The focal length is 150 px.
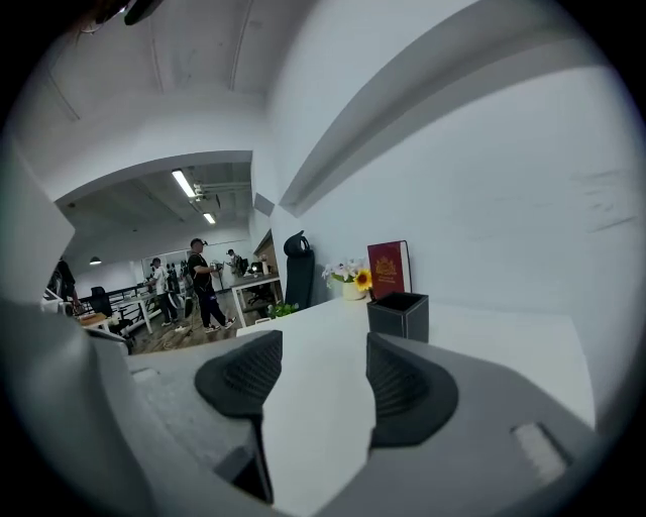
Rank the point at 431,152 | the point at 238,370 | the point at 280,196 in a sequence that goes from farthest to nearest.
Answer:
1. the point at 280,196
2. the point at 431,152
3. the point at 238,370

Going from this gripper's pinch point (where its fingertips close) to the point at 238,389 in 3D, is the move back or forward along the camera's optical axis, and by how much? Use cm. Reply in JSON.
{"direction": "back", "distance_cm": 5.6}

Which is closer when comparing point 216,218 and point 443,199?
point 443,199

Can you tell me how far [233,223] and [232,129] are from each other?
4.38 m

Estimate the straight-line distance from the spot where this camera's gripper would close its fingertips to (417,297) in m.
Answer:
0.24

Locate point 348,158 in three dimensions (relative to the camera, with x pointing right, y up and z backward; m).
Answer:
(0.119, 0.495, -0.675)

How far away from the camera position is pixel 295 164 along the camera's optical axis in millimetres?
844

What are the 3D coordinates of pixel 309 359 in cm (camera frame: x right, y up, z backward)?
(-3.5, -23.1, -30.5)

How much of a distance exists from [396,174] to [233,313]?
3599mm

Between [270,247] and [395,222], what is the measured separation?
2.76m

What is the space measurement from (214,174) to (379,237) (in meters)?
4.13

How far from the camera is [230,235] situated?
489.9 centimetres

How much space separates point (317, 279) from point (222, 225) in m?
5.20

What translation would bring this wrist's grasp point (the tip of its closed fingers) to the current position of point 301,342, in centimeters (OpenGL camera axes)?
(-5.7, -18.0, -27.6)

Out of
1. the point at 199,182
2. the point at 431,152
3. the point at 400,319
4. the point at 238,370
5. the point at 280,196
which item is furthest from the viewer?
the point at 199,182

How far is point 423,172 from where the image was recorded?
1.316ft

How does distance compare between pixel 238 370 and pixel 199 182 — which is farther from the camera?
pixel 199 182

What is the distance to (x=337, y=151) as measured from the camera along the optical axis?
27.39 inches

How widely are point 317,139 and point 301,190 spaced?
1.748 ft

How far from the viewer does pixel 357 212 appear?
2.309ft

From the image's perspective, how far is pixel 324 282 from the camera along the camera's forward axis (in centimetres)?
112.6

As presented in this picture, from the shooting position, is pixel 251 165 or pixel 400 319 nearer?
pixel 400 319

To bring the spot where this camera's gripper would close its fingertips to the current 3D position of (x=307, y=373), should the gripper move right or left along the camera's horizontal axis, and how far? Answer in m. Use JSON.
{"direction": "left", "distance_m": 0.028}

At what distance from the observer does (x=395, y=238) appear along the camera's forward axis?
0.55 m

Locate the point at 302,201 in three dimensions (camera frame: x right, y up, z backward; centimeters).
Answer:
(-19.1, 47.5, -123.9)

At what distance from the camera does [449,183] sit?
1.120ft

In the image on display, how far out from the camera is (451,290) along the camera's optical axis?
387 mm
